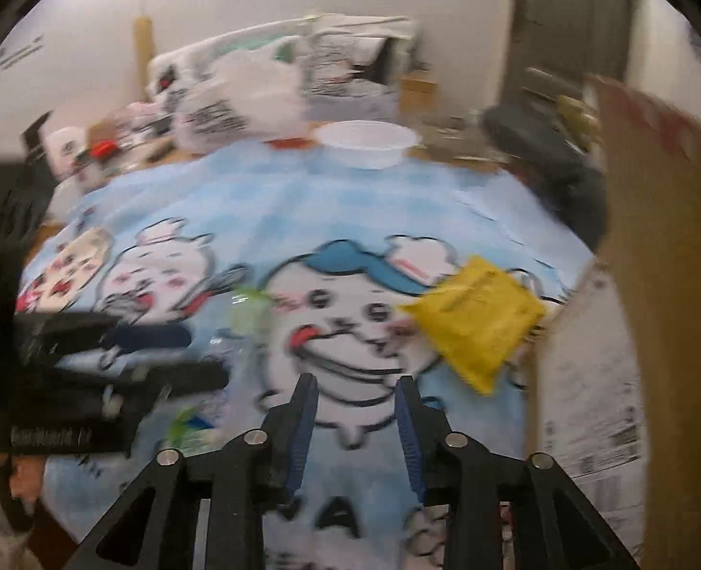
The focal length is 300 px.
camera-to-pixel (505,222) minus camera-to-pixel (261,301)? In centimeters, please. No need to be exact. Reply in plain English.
Measured from the camera, pixel (505,222) sits behind pixel (261,301) by 8 cm.
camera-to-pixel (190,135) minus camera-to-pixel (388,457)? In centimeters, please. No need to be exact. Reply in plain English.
Measured from the camera, pixel (190,135) sits behind pixel (388,457) by 26 cm.
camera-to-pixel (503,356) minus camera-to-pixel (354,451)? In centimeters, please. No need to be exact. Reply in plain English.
Measured from the camera, pixel (503,356) sits behind pixel (354,451) by 2 cm.
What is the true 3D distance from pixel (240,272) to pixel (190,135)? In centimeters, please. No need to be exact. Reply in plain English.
Between pixel (240,272) and pixel (190,135), the distance is 34 cm.
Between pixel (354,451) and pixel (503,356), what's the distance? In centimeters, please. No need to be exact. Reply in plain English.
Going straight from pixel (354,451) to pixel (503,356) covers 10 cm.
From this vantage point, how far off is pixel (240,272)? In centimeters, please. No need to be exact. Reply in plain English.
Pixel (240,272) is at a depth of 23 cm.
